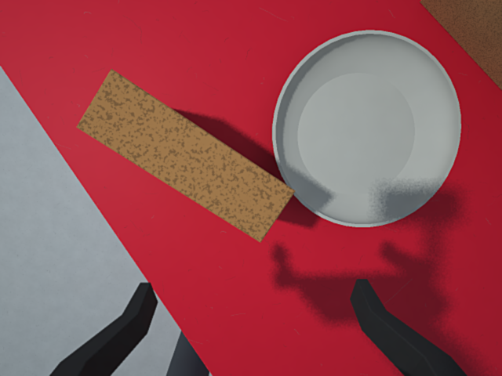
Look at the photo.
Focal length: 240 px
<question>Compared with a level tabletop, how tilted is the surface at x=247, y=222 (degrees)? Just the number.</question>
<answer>0</answer>
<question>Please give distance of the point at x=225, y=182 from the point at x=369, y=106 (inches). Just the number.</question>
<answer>7.5</answer>
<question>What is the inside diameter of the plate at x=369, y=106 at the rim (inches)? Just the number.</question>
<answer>7.1</answer>
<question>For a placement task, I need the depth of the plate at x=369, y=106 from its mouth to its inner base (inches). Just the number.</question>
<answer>0.9</answer>
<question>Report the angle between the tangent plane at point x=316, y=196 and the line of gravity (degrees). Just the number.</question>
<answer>61</answer>
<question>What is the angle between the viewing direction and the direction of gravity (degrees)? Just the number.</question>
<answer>7</answer>
